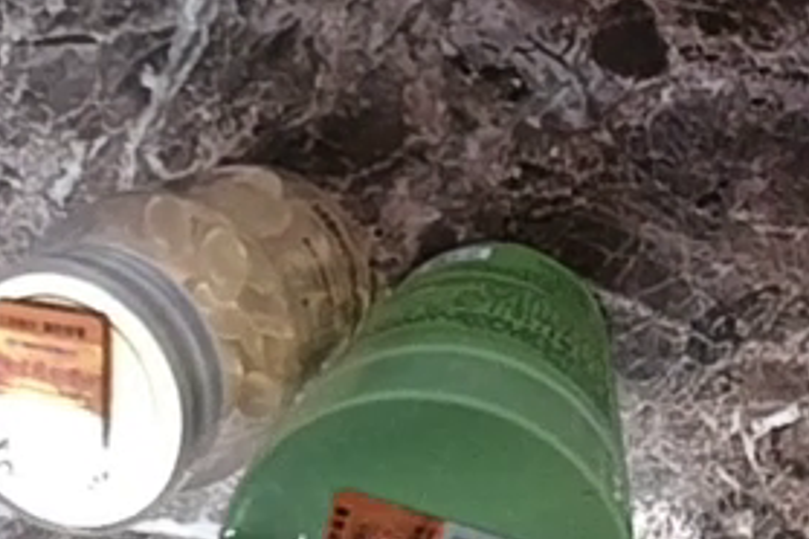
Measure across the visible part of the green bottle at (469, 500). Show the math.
Real span ≈ 4.6 cm
Edges: (227, 525), (625, 485)
Apparent span = sqrt((625 - 227)^2 + (525 - 485)^2) = 400 px
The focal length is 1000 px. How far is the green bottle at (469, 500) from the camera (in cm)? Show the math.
Distance from the camera = focal length * real span / apparent span = 1000 * 4.6 / 400 = 11.5 cm
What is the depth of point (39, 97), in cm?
22.4
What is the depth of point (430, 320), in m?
0.14
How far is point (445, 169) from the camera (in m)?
0.21
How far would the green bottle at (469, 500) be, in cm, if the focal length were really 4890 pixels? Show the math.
Distance from the camera = focal length * real span / apparent span = 4890 * 4.6 / 400 = 56.2 cm
